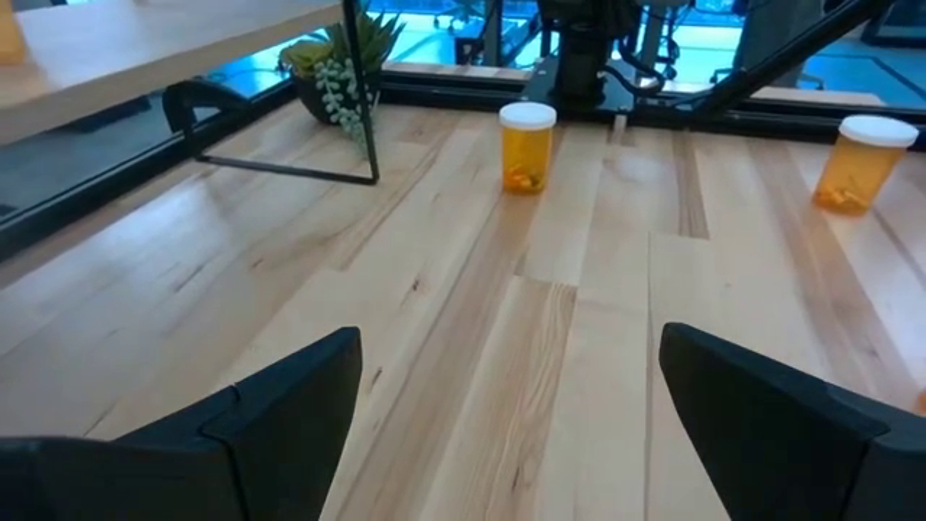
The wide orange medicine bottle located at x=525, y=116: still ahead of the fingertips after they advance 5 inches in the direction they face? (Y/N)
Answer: Y
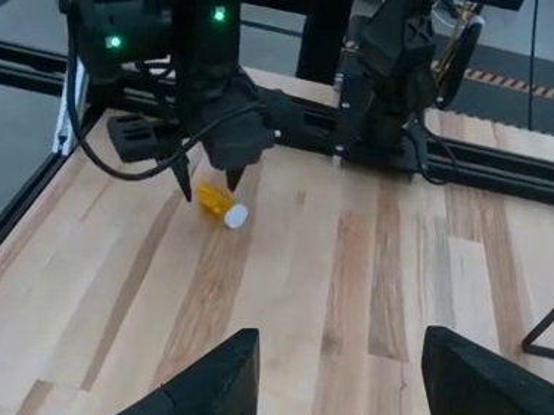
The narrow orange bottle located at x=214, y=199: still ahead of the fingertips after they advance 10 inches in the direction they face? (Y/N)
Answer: Y
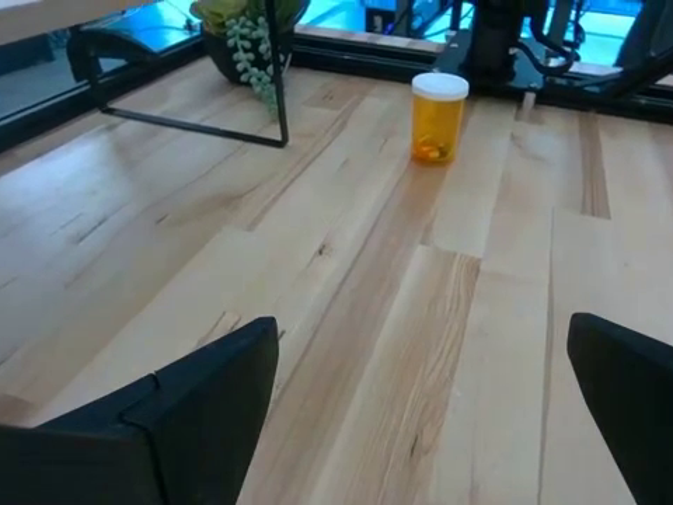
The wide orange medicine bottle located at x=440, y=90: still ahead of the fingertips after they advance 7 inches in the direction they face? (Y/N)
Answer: Y
